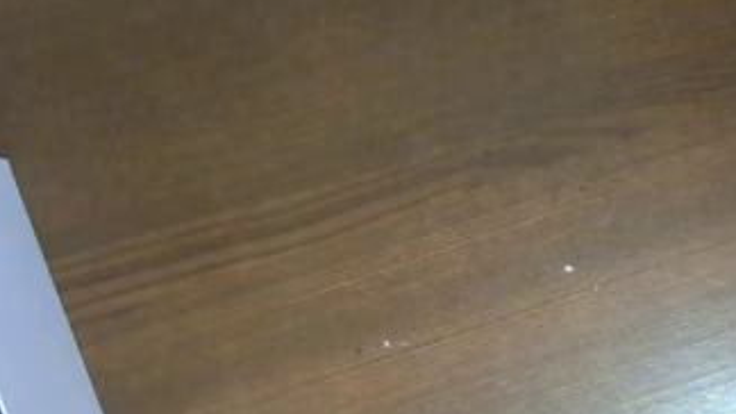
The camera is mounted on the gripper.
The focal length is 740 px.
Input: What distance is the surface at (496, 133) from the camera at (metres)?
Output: 0.406
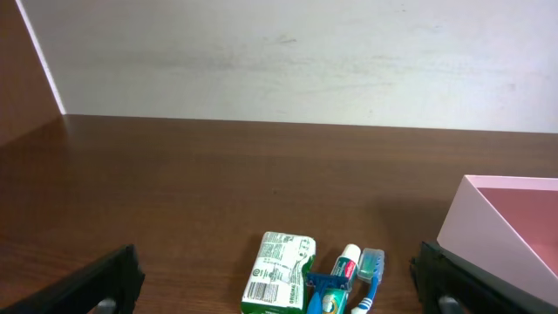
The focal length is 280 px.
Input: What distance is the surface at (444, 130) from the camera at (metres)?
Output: 0.612
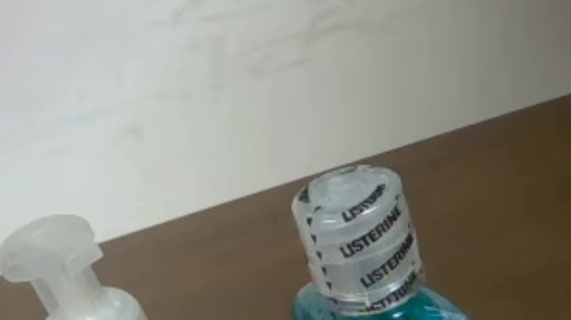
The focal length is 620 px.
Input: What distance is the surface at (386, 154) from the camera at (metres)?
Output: 0.629
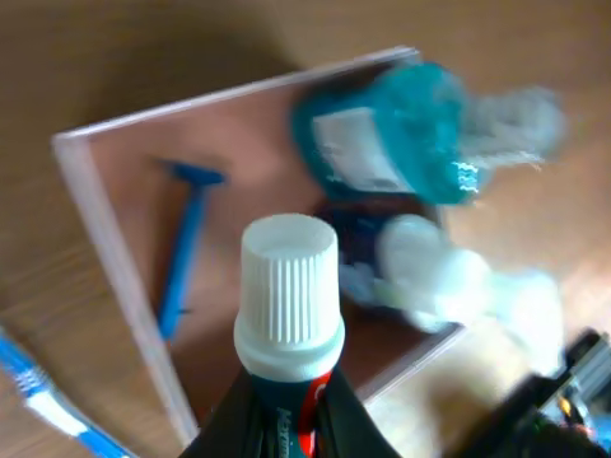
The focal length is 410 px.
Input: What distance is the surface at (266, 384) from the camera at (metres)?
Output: 0.072
